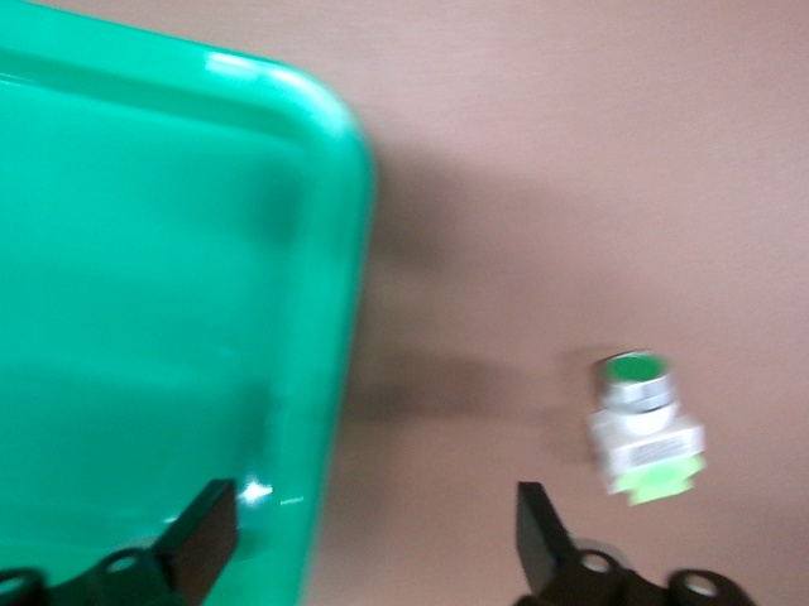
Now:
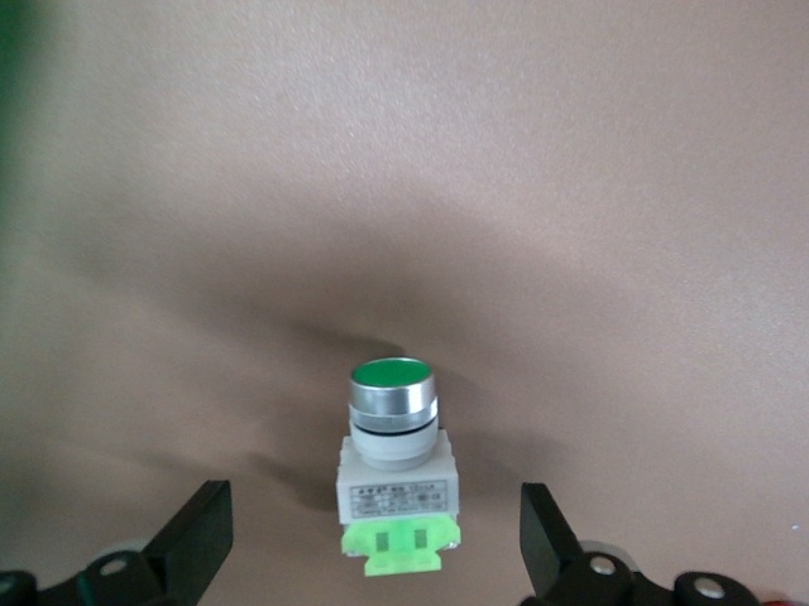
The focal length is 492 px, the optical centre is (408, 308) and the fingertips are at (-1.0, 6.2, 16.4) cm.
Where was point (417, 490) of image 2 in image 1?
[665, 445]
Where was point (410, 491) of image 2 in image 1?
[660, 446]
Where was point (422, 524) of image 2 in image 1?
[673, 464]
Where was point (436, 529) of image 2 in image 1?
[683, 466]
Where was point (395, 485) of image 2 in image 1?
[650, 444]
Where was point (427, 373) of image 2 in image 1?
[665, 366]
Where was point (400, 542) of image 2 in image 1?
[658, 478]
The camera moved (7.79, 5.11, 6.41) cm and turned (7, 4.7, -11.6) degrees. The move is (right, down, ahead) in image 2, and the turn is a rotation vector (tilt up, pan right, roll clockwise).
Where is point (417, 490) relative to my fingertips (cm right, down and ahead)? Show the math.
Same point in image 1: (665, 445)
Lens distortion: small
With the camera's turn undone = (665, 445) rotated by (-7, -4.7, 11.6) degrees = (588, 552)
Parallax in x = 588 - 417 = 171 px
Pixels from centre = 588 - 408 = 180 px
Depth = (focal length * move right - pixels from centre * move ahead) / parallax = (492 * 7.79 - 180 * 6.41) / 171 = (3832.68 - 1153.8) / 171 = 2678.88 / 171 = 15.7 cm
Right of the camera = (x - centre x) * depth / focal length = (417 - 408) * 15.7 / 492 = 0.3 cm
Down from the camera = (y - centre y) * depth / focal length = (490 - 308) * 15.7 / 492 = 5.8 cm
Offset = (right, down, depth) - fingertips = (0.3, 5.8, 15.7) - (-1.0, 6.2, 16.4) = (1.3, -0.4, -0.7) cm
Between the fingers? yes
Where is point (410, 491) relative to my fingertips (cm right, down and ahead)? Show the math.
Same point in image 1: (660, 446)
Lens distortion: small
With the camera's turn undone = (660, 446) rotated by (-7, -4.7, 11.6) degrees = (583, 552)
Parallax in x = 583 - 410 = 173 px
Pixels from centre = 583 - 408 = 175 px
Depth = (focal length * move right - pixels from centre * move ahead) / parallax = (492 * 7.79 - 175 * 6.41) / 173 = (3832.68 - 1121.75) / 173 = 2710.93 / 173 = 15.7 cm
Right of the camera = (x - centre x) * depth / focal length = (410 - 408) * 15.7 / 492 = 0.1 cm
Down from the camera = (y - centre y) * depth / focal length = (491 - 308) * 15.7 / 492 = 5.8 cm
Offset = (right, down, depth) - fingertips = (0.1, 5.8, 15.7) - (-1.0, 6.2, 16.4) = (1.1, -0.4, -0.7) cm
Between the fingers? yes
